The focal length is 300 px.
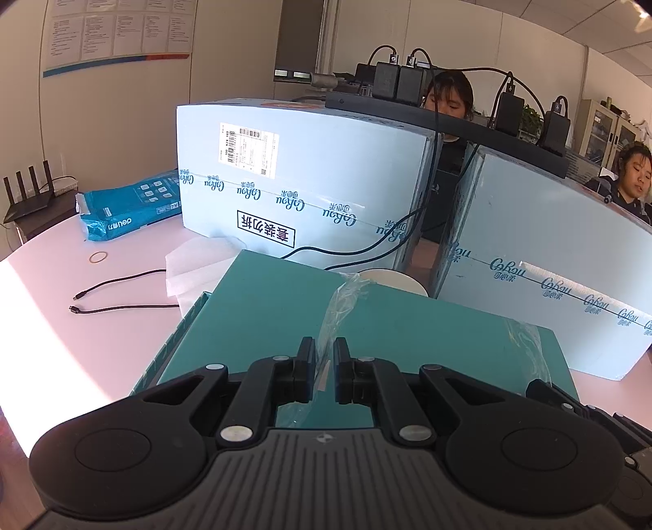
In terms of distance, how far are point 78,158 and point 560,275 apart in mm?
2069

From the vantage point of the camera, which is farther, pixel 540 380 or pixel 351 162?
pixel 351 162

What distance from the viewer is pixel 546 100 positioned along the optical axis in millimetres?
2484

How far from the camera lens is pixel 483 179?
0.321m

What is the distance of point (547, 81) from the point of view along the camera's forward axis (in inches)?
92.71

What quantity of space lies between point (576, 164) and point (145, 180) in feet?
12.319

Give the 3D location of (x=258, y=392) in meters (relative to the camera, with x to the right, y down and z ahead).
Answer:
(-0.018, 0.032, 0.077)

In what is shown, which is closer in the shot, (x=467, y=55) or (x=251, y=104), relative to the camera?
(x=251, y=104)

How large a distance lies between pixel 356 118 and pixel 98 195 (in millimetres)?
620

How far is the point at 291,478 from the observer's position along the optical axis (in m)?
0.047

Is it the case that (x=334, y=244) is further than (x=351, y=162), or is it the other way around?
(x=334, y=244)

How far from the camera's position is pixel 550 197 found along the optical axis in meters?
0.293

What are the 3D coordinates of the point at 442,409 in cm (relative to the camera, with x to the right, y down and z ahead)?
(3.2, 3.7, 7.2)

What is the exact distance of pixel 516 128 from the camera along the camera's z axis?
1.169ft

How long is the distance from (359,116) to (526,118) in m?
3.513

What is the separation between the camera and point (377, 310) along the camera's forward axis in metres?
0.214

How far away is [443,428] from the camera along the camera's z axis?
0.230 ft
